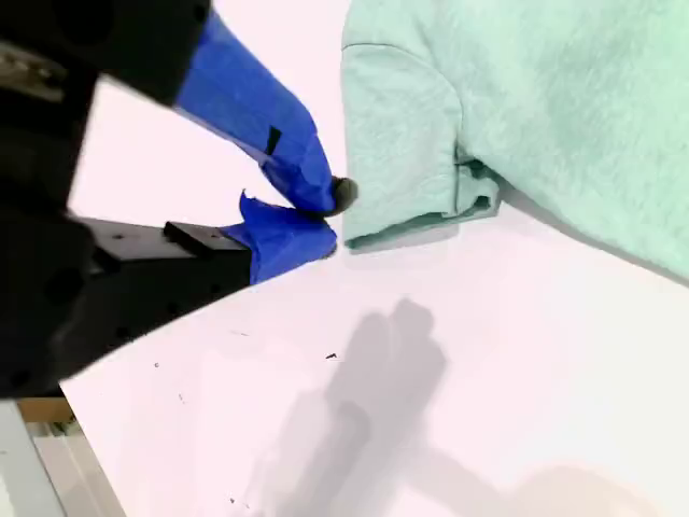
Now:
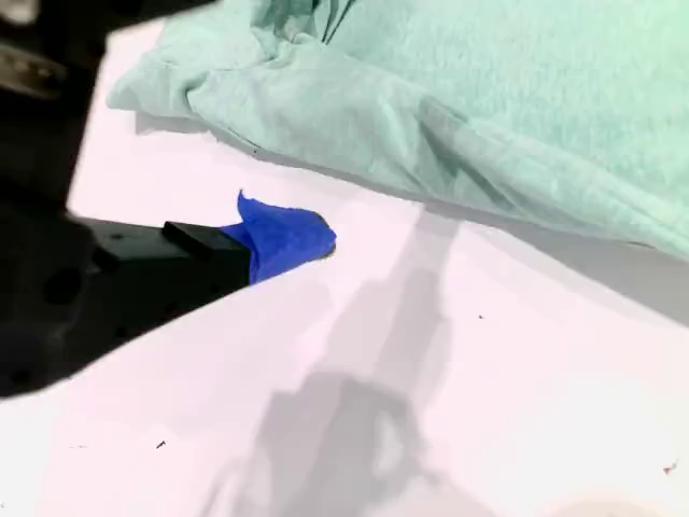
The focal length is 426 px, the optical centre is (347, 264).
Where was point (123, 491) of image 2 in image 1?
[288, 391]
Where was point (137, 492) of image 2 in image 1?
[303, 395]
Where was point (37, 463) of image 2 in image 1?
[200, 344]
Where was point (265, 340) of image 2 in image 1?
[464, 276]
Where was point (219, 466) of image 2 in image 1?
[396, 393]
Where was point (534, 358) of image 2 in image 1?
out of view
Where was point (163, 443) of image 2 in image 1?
[332, 355]
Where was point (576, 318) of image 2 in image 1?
out of view
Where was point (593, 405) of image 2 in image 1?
out of view
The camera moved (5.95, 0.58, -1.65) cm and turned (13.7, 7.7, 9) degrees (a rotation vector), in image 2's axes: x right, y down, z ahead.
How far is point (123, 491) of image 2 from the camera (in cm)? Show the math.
Same point in image 1: (288, 391)
Lens distortion: small
Without the rotation = (288, 391) rotated by (-13.7, -7.7, -9) degrees = (250, 532)
Disparity in x = 250 - 123 = 127 px
Pixels from centre = 250 - 347 = -97 px
Depth = (focal length * move right - pixels from centre * move ahead) / disparity = (426 * 5.95 - (-97) * (-1.65)) / 127 = (2534.7 - 160.05) / 127 = 2374.65 / 127 = 18.7 cm
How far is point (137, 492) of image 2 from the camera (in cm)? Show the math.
Same point in image 1: (303, 395)
Lens distortion: small
Without the rotation = (303, 395) rotated by (-13.7, -7.7, -9) degrees = (268, 533)
Disparity in x = 268 - 137 = 131 px
Pixels from centre = 268 - 347 = -79 px
Depth = (focal length * move right - pixels from centre * move ahead) / disparity = (426 * 5.95 - (-79) * (-1.65)) / 131 = (2534.7 - 130.35) / 131 = 2404.35 / 131 = 18.4 cm
